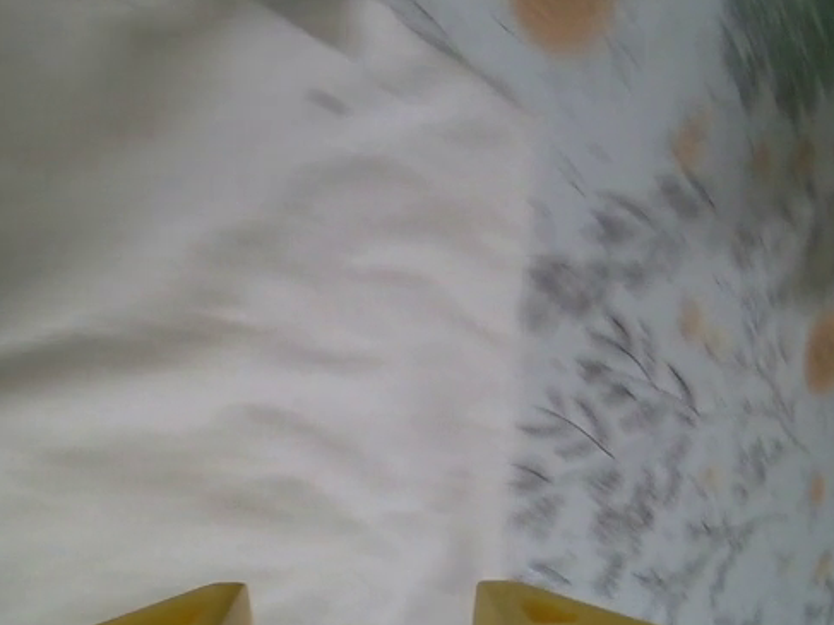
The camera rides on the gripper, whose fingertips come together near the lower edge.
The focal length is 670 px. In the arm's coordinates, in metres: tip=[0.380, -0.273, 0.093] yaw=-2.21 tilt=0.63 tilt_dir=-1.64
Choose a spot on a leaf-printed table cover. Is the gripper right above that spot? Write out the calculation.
Leaf-printed table cover: pixel (706, 461)
Where the gripper would land: (200, 484)
Gap right in the picture ≈ 0.205 m
Gap up in the picture ≈ -0.028 m, after correcting for the viewing angle (in raw pixels, the point is above the landing spot)
Picture right, in the arm's axes = (cos(yaw), sin(yaw)) = (cos(-2.21), sin(-2.21)) = (-0.597, -0.803)
Picture up, in the arm's axes = (-sin(yaw), cos(yaw)) = (0.803, -0.597)
Move = gap right × picture right + gap up × picture up = 0.205 × (-0.597, -0.803) + (-0.028) × (0.803, -0.597) = (-0.145, -0.148) m
Target = tip + move = (0.380, -0.273) + (-0.145, -0.148) = (0.235, -0.421) m
Length of the move = √((-0.145)² + (-0.148)²) = 0.207 m
Lined up (within 0.02 m)? 0.207 ≥ 0.02, so no
